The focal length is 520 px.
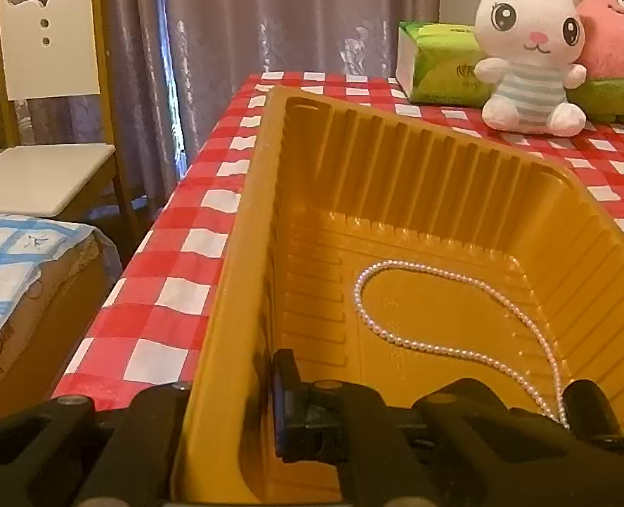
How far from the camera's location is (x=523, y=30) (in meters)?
0.466

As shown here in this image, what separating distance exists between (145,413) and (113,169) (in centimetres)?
141.2

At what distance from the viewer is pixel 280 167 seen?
22.4 centimetres

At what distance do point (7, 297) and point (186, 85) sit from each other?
103.5 centimetres

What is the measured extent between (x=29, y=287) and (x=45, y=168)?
0.639m

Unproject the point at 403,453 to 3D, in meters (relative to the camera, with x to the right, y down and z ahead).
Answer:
(0.014, 0.030, 0.075)

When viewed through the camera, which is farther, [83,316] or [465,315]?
[83,316]

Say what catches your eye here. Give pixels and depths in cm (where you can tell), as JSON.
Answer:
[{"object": "green tissue pack", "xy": [440, 62], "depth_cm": 54.4}, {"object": "pearl necklace", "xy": [419, 344]}, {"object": "chair", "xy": [54, 84], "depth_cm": 128.4}, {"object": "white bunny plush", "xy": [532, 48], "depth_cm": 47.1}]

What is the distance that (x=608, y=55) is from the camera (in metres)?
0.497

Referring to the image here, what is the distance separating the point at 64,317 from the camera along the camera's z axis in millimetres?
826

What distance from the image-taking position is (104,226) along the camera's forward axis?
1461 mm

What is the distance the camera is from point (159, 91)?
5.099 feet

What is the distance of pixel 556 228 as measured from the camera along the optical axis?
31.1 cm

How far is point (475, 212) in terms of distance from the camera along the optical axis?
33.5 cm

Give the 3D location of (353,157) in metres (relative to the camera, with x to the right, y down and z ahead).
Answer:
(0.026, -0.059, 0.321)

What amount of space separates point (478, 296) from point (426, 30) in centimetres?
38.7

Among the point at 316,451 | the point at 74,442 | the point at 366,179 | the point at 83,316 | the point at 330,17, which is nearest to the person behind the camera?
the point at 74,442

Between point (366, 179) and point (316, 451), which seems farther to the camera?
point (366, 179)
